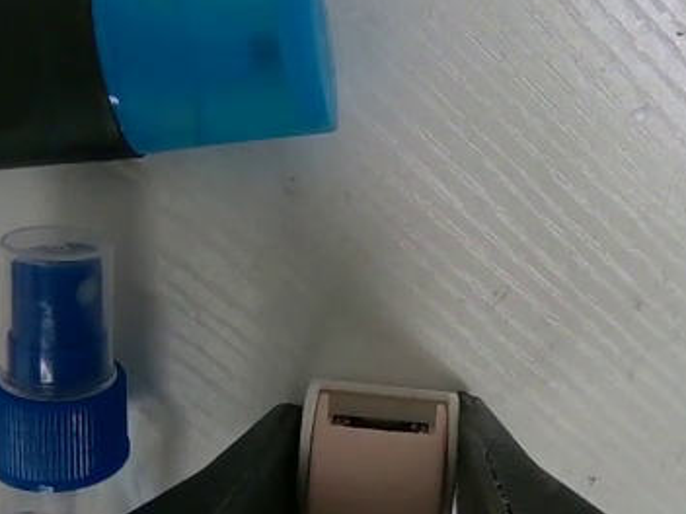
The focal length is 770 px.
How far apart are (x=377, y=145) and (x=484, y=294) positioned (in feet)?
0.11

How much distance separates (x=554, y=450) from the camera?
0.487ft

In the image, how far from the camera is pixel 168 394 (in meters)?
0.15

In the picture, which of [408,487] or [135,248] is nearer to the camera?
[408,487]

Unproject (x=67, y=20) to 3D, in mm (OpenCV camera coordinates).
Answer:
(-39, -34, 116)

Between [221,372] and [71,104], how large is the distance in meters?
0.06

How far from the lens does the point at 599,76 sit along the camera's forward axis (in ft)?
0.41

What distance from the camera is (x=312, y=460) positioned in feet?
0.39

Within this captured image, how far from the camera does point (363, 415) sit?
12.5 cm

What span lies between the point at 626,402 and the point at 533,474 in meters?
0.06

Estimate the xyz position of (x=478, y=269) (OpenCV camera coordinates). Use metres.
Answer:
(0.025, 0.002, 0.138)

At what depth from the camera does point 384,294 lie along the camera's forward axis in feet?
0.46

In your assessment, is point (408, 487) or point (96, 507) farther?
point (96, 507)

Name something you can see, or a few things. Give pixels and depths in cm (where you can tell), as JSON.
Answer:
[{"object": "blue cap", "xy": [213, 55], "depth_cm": 11.4}, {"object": "clear blue-capped bottle", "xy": [53, 429]}]

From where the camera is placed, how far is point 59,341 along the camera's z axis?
0.13 meters

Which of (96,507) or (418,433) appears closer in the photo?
(418,433)

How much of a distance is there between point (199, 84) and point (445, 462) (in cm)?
6.9

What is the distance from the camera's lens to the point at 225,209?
0.14 m
